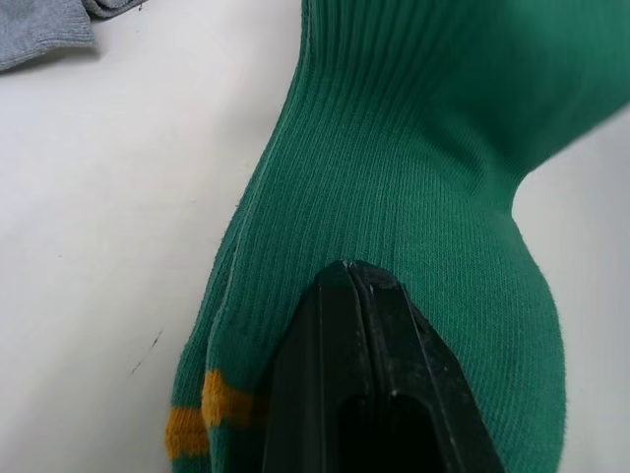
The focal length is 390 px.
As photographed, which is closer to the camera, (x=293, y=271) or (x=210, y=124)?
(x=293, y=271)

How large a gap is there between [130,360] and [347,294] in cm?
6.0

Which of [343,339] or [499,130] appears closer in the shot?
[343,339]

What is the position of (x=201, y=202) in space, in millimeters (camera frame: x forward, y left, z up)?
(124, 36, 10)

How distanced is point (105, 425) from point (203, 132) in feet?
0.32

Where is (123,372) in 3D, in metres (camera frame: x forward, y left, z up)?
(0.094, 0.046, -0.034)

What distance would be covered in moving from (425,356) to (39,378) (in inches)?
3.60

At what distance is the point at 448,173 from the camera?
0.372 ft

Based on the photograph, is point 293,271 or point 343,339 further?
point 293,271

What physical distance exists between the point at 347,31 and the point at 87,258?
0.310 ft

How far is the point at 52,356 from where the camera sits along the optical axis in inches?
3.79

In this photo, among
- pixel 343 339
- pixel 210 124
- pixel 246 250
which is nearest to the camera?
pixel 343 339

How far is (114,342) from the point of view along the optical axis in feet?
0.32

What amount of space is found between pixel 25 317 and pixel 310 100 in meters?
0.10

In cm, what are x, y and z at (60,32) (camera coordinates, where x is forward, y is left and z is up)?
(14.8, 9.8, 7.8)

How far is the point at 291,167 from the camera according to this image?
0.328ft

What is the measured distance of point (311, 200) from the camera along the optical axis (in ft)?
0.32

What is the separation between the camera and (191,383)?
7.7cm

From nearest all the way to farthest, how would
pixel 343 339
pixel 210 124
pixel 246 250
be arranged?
pixel 343 339
pixel 246 250
pixel 210 124

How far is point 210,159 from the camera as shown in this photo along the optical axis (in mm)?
135

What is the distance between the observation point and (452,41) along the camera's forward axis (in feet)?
0.30

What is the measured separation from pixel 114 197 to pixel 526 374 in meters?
0.13

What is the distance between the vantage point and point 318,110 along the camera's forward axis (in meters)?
0.10
